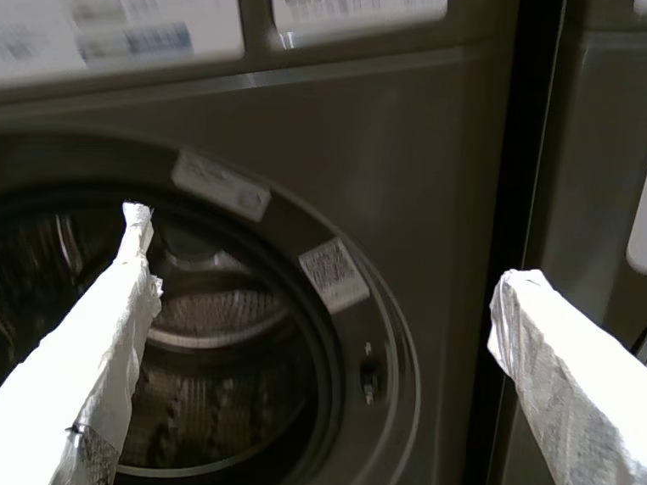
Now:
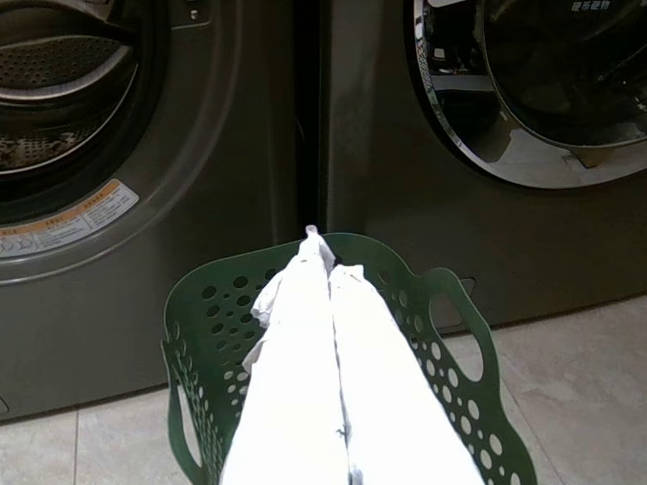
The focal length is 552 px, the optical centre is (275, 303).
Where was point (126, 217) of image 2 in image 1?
out of view
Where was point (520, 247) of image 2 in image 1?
out of view
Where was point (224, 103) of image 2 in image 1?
[391, 473]
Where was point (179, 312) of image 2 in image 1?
out of view
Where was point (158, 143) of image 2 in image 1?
out of view
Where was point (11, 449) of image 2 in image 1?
out of view
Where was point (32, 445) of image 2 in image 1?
out of view
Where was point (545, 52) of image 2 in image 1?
out of view
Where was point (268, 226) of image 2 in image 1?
out of view
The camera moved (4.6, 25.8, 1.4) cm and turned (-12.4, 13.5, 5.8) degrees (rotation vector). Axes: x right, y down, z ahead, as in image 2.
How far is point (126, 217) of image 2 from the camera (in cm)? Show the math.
In image 1: out of view, so can't triangulate
Depth ≈ 66.3 cm
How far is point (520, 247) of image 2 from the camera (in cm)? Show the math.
In image 1: out of view, so can't triangulate
Depth ≈ 79.6 cm
